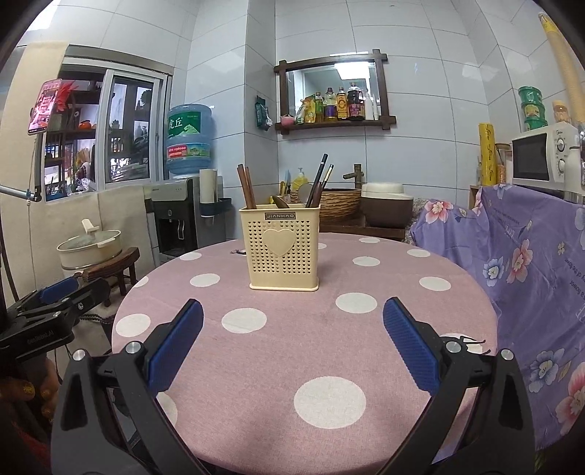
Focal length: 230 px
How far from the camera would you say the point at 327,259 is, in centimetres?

57.2

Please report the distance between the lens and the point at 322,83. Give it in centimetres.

125.4

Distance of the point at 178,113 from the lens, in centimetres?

93.7

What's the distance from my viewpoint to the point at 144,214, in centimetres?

106.5

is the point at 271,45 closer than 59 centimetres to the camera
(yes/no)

no

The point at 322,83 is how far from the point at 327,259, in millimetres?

1286

